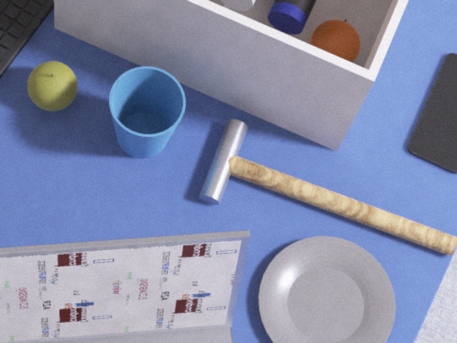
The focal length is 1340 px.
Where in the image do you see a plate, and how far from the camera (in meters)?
[326, 294], 1.654 meters

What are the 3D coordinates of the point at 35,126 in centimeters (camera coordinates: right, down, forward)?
(-24.4, -5.6, 169.1)

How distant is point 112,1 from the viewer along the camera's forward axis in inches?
63.36

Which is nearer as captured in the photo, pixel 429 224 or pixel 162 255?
pixel 162 255

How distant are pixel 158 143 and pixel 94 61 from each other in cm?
17.3

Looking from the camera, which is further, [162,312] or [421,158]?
[421,158]

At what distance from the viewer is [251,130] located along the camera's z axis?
5.656ft

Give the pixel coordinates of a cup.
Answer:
(146, 110)

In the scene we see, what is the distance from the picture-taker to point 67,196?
166.3 centimetres

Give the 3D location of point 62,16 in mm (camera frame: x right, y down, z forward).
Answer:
(-211, -197, 1700)

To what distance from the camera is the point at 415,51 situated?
1.79m

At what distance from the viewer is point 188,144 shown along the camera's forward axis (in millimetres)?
1707

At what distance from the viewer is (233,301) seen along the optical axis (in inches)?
61.54

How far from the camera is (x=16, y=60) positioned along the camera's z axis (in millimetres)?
1719

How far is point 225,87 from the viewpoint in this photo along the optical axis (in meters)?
1.69

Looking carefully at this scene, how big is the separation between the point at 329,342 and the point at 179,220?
239 millimetres

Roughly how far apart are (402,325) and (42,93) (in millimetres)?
529

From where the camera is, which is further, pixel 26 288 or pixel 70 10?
pixel 70 10

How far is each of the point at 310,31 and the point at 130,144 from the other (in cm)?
30.9
